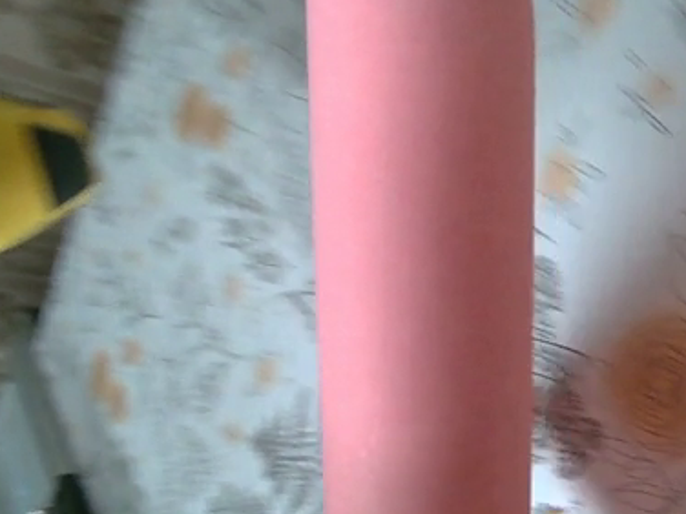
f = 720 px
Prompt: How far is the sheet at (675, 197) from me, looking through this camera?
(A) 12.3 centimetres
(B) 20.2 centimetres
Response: (B)

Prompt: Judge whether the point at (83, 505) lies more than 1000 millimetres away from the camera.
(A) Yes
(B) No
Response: (B)

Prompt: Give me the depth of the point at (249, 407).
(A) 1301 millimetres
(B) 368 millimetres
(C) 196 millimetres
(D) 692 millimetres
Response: (B)

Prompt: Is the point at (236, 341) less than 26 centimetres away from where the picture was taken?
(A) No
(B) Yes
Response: (A)

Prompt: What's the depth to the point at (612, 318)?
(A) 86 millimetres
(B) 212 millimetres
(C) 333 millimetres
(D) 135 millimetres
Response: (B)

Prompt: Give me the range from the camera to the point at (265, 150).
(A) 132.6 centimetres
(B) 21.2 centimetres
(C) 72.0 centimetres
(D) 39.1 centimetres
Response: (D)

